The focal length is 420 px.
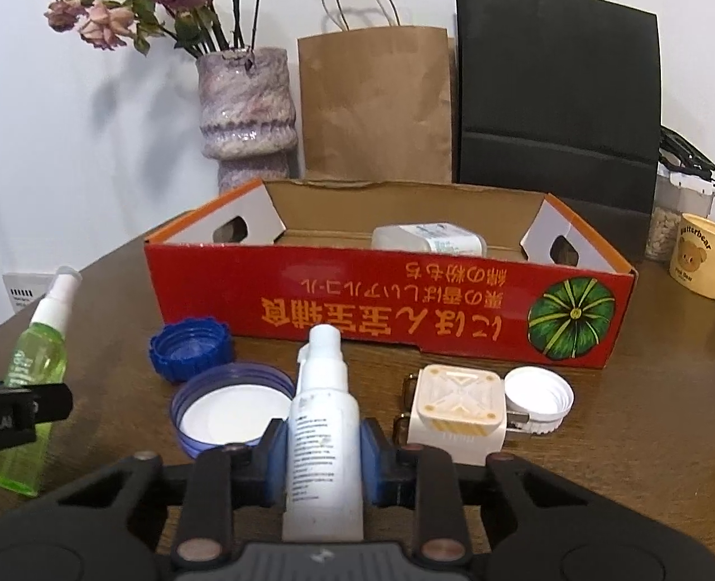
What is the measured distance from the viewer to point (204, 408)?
0.21 m

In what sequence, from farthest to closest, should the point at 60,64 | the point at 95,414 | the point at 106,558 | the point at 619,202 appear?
the point at 60,64 > the point at 619,202 > the point at 95,414 > the point at 106,558

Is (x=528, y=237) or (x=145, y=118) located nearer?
(x=528, y=237)

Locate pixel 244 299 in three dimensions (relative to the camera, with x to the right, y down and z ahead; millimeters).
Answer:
(-74, 5, 267)

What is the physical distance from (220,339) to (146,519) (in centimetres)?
18.7

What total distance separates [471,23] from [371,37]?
0.14 metres

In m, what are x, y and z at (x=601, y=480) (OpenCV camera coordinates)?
(0.123, 0.089, 0.163)

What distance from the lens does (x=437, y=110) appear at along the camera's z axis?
1.586 feet

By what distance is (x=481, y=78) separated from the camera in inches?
16.42

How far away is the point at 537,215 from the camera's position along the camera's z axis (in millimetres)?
423

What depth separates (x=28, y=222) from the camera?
31.19 inches

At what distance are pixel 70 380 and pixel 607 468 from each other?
13.28 inches

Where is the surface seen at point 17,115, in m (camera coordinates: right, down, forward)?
(-0.782, -0.445, 0.666)

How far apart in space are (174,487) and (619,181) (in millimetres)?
524

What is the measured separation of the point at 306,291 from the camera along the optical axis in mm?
257

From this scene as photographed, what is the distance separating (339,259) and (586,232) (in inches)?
8.19

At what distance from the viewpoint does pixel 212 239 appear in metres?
0.34

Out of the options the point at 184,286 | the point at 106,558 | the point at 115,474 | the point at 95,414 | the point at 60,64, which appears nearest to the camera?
the point at 106,558

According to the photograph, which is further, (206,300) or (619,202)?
(619,202)

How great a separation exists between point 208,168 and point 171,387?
51.7 cm

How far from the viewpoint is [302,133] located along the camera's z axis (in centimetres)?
57.1

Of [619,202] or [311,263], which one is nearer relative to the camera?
[311,263]

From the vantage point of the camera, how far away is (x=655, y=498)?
147mm
